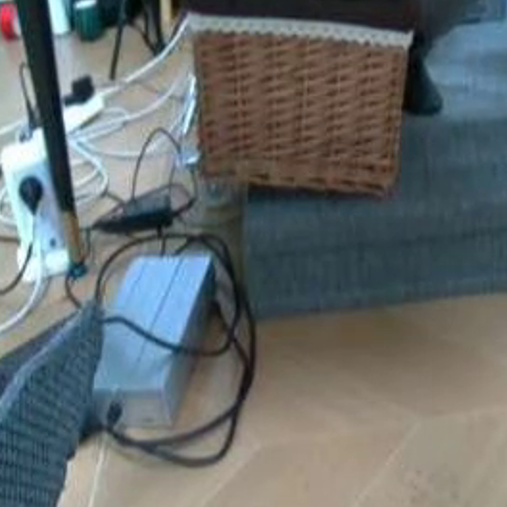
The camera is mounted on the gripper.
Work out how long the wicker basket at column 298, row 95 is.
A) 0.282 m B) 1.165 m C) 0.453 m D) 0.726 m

A

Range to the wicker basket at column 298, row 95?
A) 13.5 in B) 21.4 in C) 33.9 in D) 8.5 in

C

